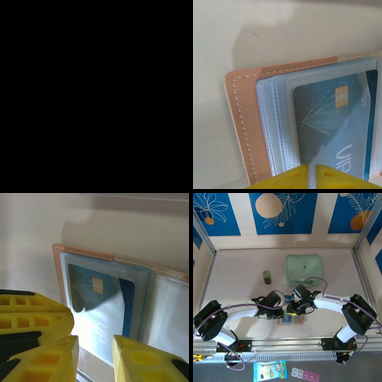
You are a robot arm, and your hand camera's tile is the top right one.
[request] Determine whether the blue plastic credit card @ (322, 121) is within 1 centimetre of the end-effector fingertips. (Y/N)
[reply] N
